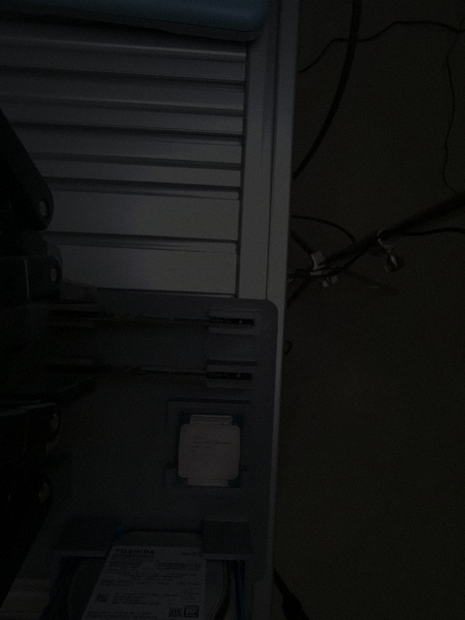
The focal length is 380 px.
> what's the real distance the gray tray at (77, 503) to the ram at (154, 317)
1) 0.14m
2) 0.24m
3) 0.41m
1
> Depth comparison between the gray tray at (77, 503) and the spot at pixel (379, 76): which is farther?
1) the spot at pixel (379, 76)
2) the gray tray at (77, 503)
1
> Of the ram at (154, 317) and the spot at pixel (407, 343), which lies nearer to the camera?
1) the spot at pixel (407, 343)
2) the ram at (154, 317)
2
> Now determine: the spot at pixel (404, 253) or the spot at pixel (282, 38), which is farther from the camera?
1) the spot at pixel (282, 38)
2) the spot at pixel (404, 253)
2
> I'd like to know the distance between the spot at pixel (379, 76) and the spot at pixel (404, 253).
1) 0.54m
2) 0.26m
1
